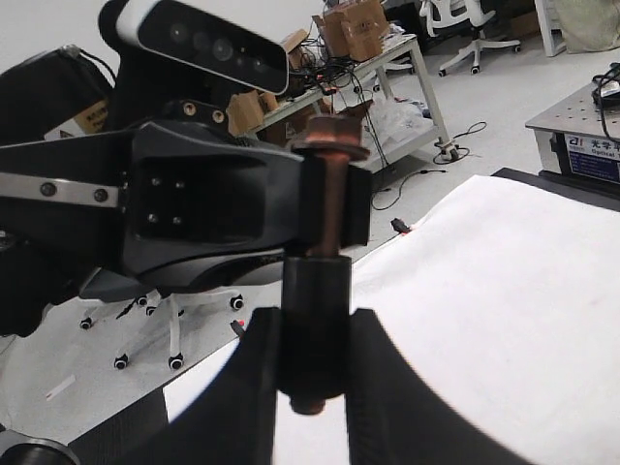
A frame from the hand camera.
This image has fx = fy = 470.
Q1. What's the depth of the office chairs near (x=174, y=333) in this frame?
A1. 197 cm

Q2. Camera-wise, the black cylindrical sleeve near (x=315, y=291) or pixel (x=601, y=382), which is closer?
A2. the black cylindrical sleeve near (x=315, y=291)

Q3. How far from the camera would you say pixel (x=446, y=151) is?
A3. 240 cm

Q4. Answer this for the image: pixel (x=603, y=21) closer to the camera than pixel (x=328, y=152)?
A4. no

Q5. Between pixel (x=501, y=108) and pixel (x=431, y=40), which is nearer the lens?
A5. pixel (x=501, y=108)

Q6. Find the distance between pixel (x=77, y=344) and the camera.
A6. 250 cm

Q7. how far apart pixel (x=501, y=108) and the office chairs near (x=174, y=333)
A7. 202 cm

